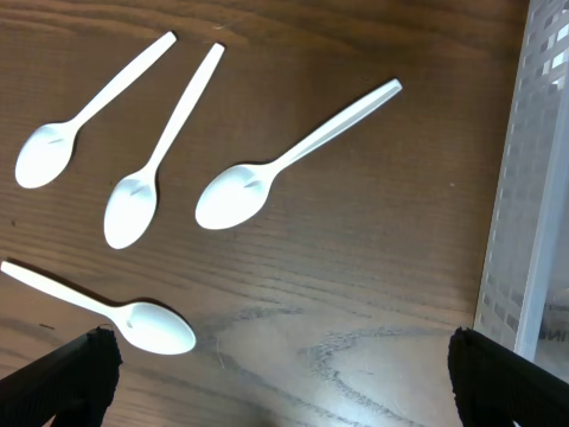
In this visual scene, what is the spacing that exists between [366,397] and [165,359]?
0.153 meters

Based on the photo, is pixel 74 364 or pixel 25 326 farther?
pixel 25 326

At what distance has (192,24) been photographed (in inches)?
10.72

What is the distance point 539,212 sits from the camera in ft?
0.583

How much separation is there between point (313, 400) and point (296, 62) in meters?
0.241

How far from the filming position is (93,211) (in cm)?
29.2

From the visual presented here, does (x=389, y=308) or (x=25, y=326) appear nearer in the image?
(x=389, y=308)

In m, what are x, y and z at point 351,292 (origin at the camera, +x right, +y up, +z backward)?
(0.047, -0.055, -0.271)

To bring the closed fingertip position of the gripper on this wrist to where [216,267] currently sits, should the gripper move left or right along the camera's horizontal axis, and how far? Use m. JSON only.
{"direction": "left", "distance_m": 0.048}

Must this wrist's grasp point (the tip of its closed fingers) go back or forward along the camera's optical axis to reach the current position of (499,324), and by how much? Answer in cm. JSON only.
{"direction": "forward", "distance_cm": 12.1}

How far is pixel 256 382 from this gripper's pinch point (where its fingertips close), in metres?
0.211

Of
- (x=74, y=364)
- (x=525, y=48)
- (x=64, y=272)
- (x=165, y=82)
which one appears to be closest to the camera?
(x=74, y=364)

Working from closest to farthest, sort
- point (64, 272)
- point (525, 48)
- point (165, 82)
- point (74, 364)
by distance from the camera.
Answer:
point (74, 364) → point (525, 48) → point (165, 82) → point (64, 272)

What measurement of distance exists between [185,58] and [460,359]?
10.25 inches

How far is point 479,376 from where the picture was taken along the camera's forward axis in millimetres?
82

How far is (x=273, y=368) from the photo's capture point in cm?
28.2

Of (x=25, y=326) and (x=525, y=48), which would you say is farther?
(x=25, y=326)

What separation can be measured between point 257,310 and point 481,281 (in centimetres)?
15.5

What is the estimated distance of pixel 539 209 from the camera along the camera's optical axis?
0.178 m

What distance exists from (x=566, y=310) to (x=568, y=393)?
0.236 m

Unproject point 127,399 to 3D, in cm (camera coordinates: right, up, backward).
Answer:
(-12.4, -14.6, -30.0)

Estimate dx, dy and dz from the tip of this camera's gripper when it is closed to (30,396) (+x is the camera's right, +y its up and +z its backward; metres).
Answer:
(-0.042, 0.002, 0.029)

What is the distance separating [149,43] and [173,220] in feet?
0.425

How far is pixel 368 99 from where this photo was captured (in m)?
0.260

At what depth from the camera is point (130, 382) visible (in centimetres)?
29.8

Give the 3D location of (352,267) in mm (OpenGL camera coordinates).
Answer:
(47, -38, -270)

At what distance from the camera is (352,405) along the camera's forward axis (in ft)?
0.907
